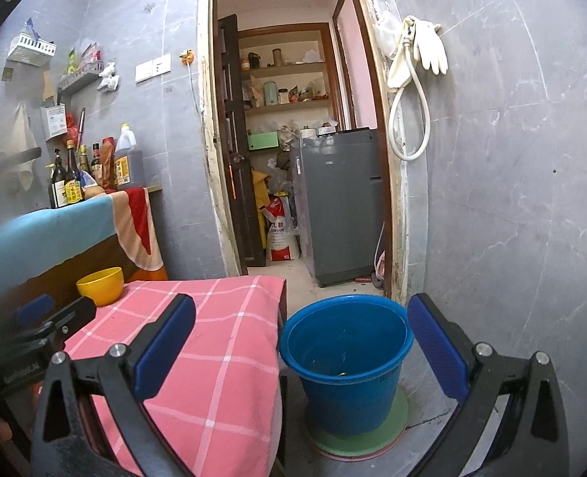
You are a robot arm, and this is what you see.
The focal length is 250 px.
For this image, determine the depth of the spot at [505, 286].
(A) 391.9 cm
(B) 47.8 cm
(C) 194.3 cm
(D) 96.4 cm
B
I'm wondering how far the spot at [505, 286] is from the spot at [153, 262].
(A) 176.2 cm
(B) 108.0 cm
B
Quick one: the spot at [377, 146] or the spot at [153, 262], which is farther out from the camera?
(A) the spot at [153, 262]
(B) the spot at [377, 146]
B
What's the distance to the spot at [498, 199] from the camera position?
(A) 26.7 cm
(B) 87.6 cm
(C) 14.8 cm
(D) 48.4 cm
D
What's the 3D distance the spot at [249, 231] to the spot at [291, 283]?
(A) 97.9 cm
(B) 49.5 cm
B
